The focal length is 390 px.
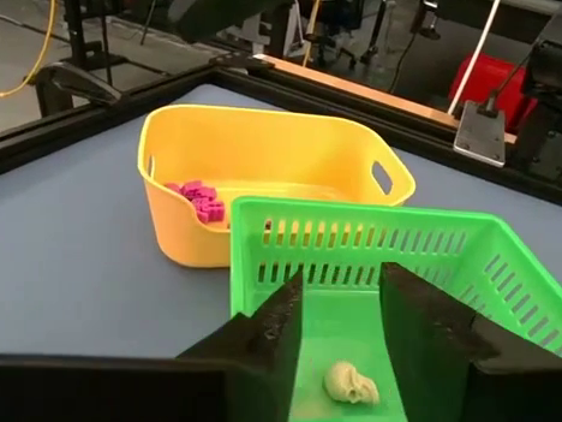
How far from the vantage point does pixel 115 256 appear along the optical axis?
0.221 meters

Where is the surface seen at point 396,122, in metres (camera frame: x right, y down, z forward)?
(0.131, -0.100, 0.434)

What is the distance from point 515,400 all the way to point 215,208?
219 mm

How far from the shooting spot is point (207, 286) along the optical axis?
21.4 cm

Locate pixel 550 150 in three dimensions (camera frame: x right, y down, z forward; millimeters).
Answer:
(248, -55, 346)

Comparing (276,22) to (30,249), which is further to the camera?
(276,22)

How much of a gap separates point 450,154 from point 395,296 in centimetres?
33.1

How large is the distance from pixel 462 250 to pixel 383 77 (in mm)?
3117

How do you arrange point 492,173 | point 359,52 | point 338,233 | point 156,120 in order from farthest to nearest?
point 359,52, point 492,173, point 156,120, point 338,233

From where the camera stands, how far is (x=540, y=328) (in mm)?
175

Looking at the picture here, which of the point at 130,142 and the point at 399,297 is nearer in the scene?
the point at 399,297

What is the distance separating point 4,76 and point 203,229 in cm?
277.2

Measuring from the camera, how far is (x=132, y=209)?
255 millimetres

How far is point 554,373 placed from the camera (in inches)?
1.58

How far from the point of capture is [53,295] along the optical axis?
0.194 metres

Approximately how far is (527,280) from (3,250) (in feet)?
0.888

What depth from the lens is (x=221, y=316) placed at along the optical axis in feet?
0.655

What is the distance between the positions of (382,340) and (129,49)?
10.548 feet

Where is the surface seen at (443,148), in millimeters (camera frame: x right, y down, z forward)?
(161, -62, 378)

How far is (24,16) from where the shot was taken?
3305 millimetres

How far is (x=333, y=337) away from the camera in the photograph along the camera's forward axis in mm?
196

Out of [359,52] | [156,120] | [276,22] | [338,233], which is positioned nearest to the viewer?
[338,233]

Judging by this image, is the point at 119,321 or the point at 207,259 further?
the point at 207,259
